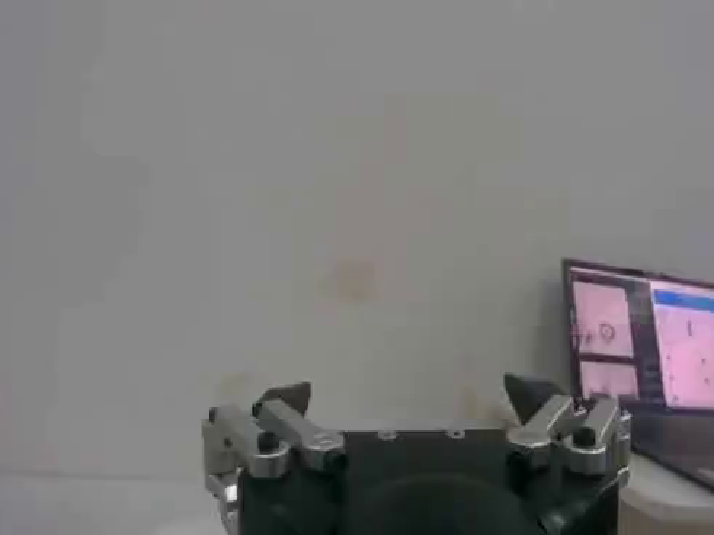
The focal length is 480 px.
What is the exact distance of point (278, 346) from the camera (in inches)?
27.67

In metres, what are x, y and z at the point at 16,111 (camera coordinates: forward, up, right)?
(0.646, 0.204, -0.444)

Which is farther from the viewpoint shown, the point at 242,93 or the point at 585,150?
the point at 585,150

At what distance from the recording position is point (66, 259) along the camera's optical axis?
2.152 ft

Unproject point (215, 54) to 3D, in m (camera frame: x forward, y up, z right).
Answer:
(0.677, 0.297, -0.196)

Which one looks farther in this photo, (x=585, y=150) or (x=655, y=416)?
(x=585, y=150)

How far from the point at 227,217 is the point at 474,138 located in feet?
1.303

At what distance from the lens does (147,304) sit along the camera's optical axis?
67.2 centimetres

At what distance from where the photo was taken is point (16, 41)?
0.645m

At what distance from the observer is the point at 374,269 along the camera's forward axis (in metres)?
0.723

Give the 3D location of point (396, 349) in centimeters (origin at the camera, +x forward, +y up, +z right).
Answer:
(73.4, -12.7, 6.2)

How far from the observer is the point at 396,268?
0.729 meters

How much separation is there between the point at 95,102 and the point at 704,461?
2.926ft

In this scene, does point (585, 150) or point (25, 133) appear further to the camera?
point (585, 150)

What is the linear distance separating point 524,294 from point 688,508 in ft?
1.284

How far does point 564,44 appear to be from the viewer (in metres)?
0.767

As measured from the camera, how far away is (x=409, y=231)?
73.0 centimetres

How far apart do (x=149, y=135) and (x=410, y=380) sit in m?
0.517

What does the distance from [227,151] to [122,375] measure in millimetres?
343

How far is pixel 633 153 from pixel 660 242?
16.7 cm

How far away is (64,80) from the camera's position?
25.71 inches
